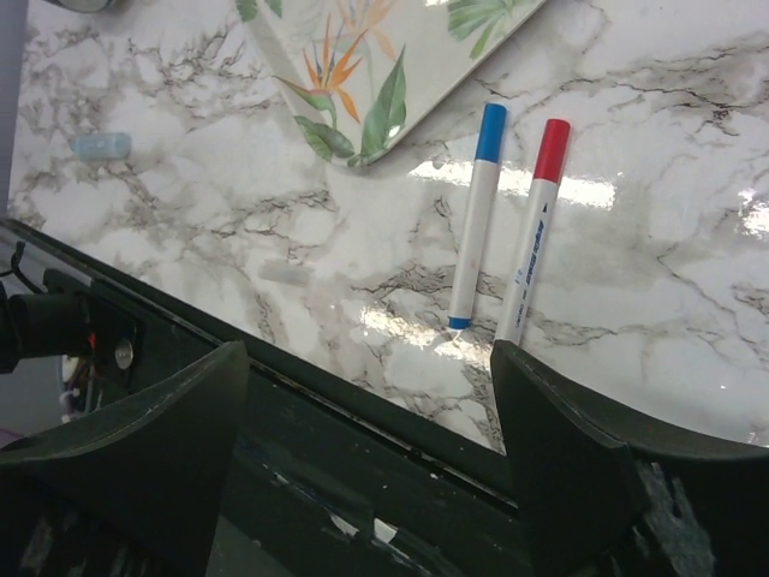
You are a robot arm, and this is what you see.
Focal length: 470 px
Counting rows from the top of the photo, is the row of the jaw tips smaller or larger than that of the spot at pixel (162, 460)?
Smaller.
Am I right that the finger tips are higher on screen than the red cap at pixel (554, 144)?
Nope.
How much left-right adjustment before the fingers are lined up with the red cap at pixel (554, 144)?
90 mm right.
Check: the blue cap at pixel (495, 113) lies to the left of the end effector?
Nope.
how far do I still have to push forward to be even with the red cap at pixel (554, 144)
124 mm.
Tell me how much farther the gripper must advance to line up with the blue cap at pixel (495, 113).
151 mm.
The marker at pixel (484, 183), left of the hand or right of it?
Right.
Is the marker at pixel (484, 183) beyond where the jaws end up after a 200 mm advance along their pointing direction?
Nope.
